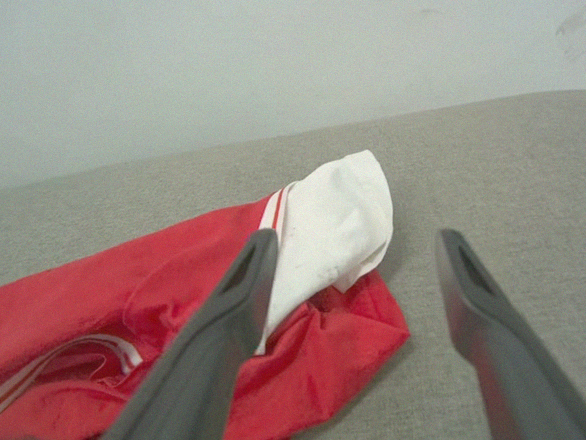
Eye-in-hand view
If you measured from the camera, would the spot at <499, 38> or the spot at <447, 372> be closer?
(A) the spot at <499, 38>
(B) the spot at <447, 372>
B

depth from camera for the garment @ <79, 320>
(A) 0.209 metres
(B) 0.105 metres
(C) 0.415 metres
A

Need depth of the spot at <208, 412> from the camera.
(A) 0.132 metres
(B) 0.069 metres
B

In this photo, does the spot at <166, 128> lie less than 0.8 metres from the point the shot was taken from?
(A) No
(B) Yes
B

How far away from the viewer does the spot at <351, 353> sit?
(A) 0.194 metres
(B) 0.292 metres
A

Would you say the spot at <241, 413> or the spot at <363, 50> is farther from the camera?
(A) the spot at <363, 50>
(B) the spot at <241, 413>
A

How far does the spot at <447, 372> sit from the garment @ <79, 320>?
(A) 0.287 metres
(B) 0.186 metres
B

